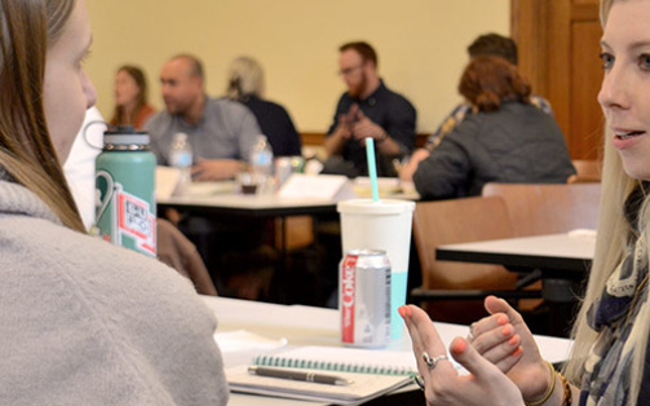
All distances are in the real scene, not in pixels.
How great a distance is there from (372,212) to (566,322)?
1187mm

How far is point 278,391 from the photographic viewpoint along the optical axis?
4.94 feet

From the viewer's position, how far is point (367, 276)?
1.82 m

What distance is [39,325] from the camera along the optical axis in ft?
2.68

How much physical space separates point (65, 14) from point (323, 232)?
16.6 ft

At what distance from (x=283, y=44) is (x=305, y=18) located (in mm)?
275

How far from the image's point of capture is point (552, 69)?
784 centimetres

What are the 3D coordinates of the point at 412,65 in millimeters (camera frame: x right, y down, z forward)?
(594, -931, 8227)

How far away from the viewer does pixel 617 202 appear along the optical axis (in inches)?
62.5

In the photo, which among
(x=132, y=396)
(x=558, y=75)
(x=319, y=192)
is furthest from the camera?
(x=558, y=75)

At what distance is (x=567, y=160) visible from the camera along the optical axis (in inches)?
198

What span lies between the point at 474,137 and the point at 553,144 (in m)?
0.34

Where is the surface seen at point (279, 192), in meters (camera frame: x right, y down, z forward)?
(-0.21, -0.05, 5.58)

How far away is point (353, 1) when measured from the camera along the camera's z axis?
8.55 metres

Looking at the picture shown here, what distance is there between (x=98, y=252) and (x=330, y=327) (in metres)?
1.14

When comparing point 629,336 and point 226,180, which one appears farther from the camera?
point 226,180

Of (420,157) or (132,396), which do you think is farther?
(420,157)

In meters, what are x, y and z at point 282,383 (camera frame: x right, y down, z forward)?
(-0.05, 0.22, 1.52)

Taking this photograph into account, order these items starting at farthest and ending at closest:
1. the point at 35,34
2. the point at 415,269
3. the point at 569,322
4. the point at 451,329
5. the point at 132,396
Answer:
the point at 415,269
the point at 569,322
the point at 451,329
the point at 35,34
the point at 132,396

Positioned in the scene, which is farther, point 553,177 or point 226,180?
point 226,180

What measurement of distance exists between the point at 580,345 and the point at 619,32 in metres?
0.41

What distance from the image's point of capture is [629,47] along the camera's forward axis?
4.73 ft

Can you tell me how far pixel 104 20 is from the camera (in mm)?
10099
